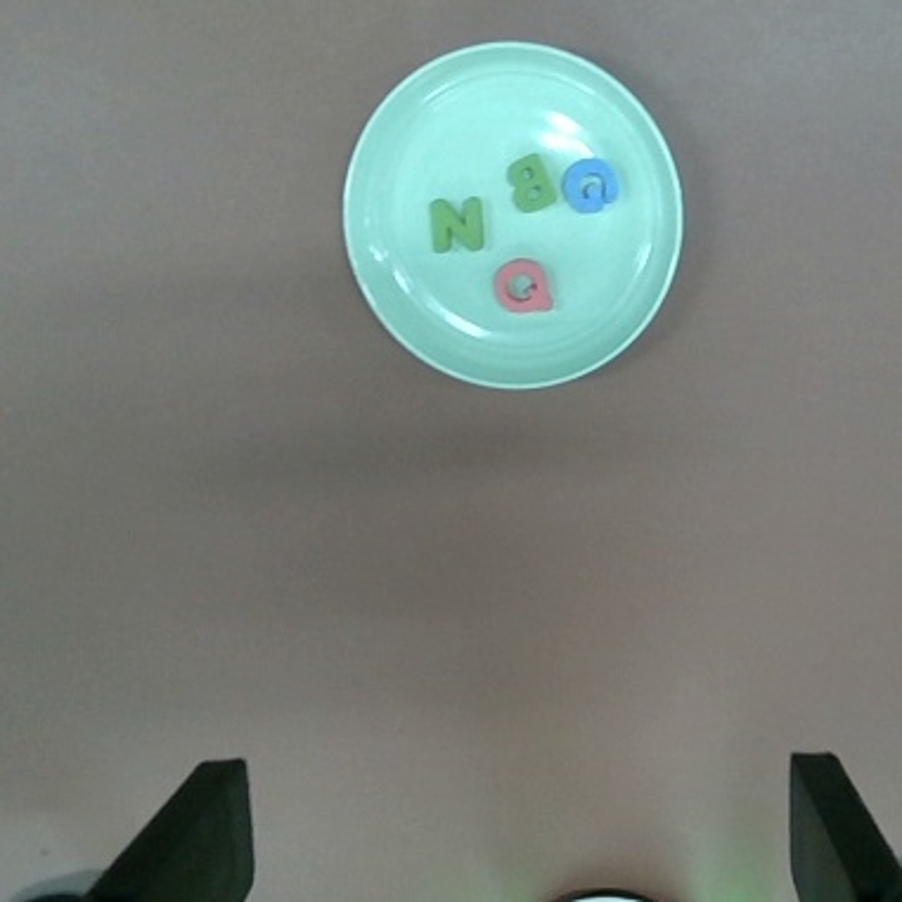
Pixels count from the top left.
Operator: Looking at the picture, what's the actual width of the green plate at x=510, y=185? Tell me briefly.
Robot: 197 mm, roughly.
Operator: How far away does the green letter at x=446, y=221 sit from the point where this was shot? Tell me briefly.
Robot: Maybe 554 mm.
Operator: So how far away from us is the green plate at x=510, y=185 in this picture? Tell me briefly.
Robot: 549 mm or so.
